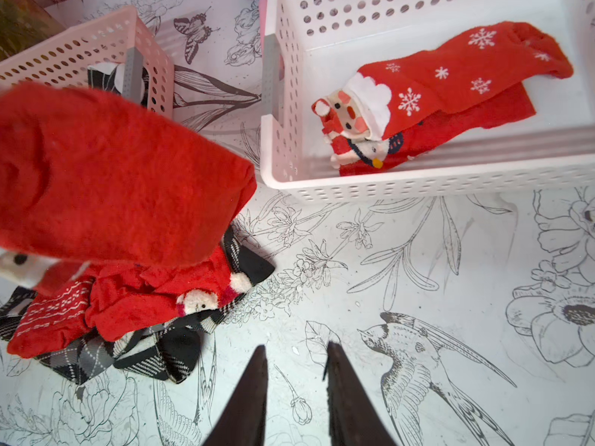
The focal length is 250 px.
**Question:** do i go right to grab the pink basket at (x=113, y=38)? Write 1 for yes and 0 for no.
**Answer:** 0

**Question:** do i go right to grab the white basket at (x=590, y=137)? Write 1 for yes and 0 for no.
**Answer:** 1

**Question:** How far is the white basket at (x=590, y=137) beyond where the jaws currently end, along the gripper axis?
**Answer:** 16.5 centimeters along the approach axis.

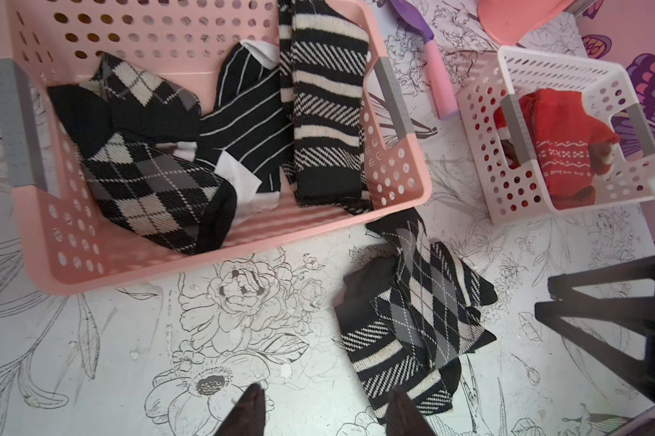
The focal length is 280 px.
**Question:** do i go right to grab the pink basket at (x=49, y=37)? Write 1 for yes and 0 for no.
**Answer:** 0

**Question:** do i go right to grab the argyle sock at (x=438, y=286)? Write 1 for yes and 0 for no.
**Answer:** 1

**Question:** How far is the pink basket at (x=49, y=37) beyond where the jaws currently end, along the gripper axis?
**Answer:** 20.0 centimeters along the approach axis.

